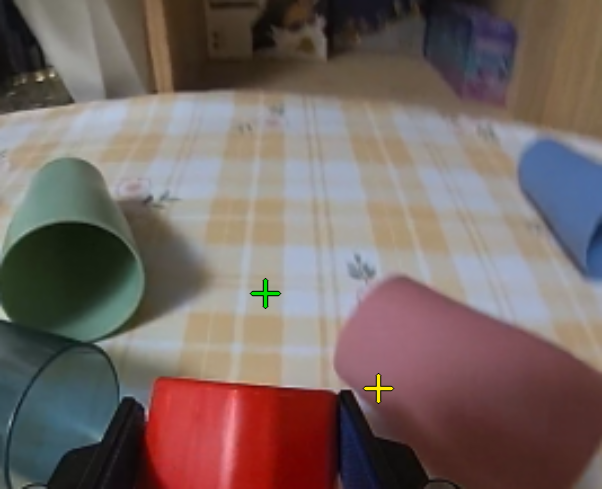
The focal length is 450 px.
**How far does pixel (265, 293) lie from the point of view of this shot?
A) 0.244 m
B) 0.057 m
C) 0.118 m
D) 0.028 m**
A) 0.244 m

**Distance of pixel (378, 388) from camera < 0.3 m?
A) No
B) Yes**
B) Yes

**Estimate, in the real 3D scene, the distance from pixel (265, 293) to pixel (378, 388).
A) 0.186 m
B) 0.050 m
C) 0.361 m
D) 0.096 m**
D) 0.096 m

